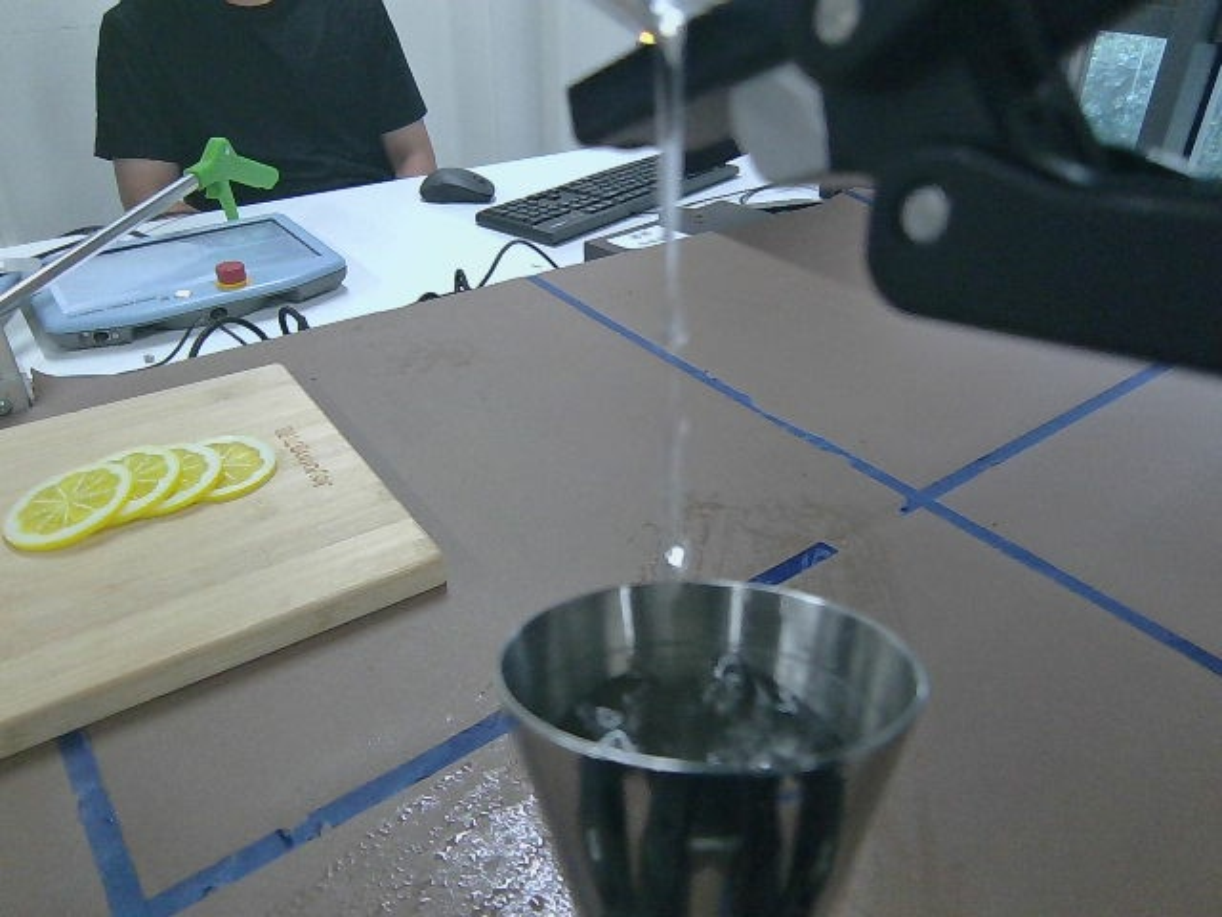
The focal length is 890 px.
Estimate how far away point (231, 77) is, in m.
1.387
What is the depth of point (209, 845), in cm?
29.8
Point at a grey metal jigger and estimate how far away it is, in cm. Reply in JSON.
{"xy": [711, 730], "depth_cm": 12.4}
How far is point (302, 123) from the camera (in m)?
1.450
